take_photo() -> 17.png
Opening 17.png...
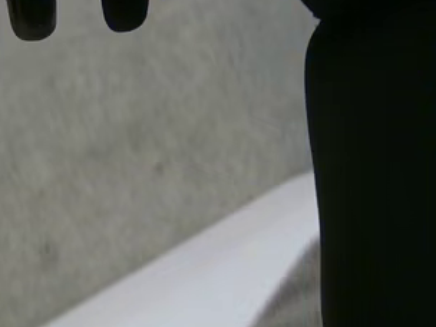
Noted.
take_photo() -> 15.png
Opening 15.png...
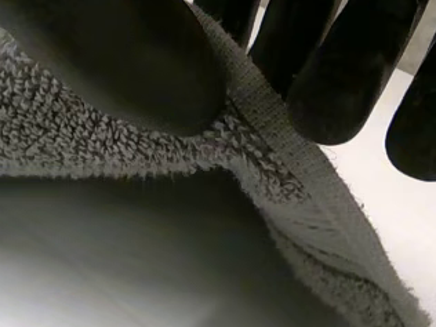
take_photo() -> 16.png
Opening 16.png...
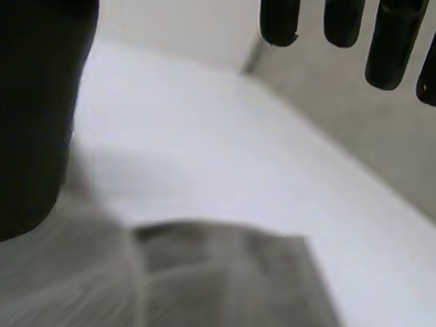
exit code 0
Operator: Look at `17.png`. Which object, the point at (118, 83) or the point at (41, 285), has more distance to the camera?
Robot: the point at (118, 83)
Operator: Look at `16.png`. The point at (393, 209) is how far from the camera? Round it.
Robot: 64 cm
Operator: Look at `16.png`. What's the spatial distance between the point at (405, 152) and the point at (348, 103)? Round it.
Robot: 15 cm
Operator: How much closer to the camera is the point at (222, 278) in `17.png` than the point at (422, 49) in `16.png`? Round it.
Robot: 17 cm
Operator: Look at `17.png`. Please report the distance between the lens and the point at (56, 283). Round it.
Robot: 63 cm
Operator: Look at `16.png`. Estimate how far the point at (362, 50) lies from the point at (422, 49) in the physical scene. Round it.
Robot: 12 cm
